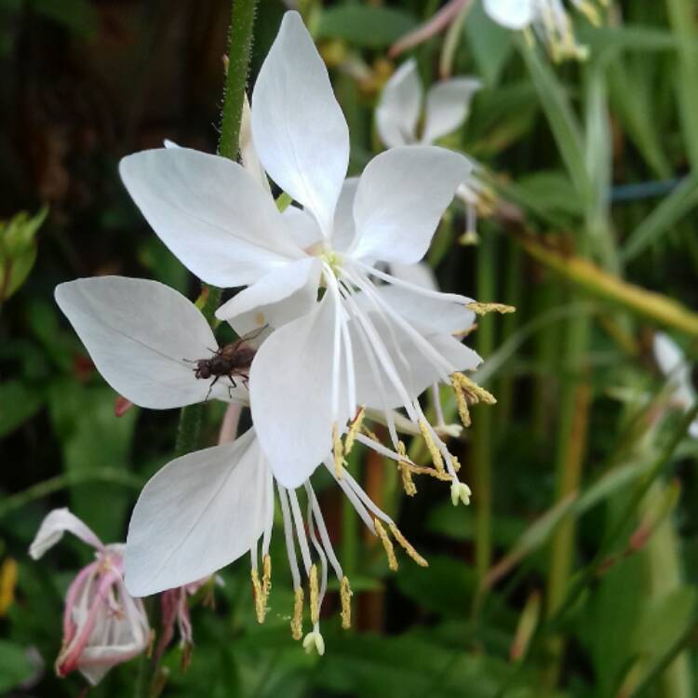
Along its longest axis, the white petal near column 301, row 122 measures 1.7 cm.
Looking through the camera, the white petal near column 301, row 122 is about 10.9 cm away.
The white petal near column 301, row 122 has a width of 0.7 cm.
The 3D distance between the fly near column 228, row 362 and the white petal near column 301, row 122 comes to 1.9 cm.
